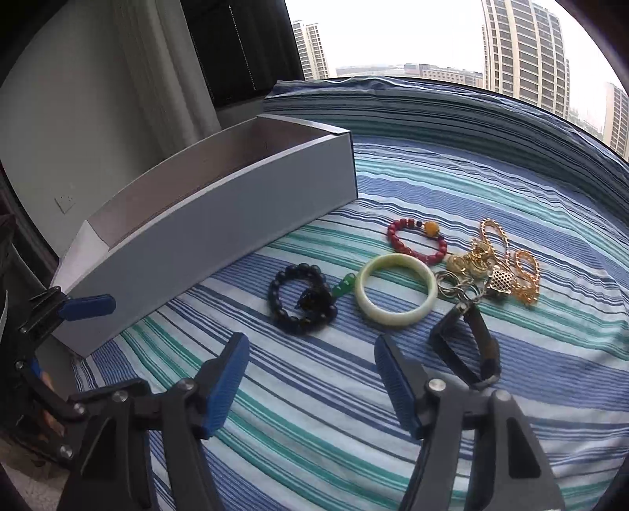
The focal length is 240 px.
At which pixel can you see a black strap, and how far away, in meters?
(470, 344), 0.168 meters

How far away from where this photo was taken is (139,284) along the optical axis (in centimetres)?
23.3

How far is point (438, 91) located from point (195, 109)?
771 mm

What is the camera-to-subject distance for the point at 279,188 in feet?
0.85

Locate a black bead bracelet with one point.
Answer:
[303, 301]

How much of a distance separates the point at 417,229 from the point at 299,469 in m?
0.27

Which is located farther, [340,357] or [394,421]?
[340,357]

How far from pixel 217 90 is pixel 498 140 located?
1.05m

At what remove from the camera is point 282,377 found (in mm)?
187

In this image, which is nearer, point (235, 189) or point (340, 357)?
point (340, 357)

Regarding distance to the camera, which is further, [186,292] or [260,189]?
[186,292]

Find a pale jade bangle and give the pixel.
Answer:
(395, 291)

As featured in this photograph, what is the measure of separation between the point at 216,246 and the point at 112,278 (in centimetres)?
13.5

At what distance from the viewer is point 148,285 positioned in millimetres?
241

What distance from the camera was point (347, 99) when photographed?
1.561ft

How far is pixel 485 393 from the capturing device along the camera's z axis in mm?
138

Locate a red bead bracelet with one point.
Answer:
[417,242]

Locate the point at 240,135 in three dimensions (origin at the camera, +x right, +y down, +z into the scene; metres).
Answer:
(-0.159, -0.300, 0.456)

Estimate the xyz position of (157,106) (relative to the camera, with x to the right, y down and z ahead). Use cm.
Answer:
(-59.6, -63.4, 62.2)

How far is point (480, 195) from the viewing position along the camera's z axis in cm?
29.1

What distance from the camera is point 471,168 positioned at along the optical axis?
0.34 m
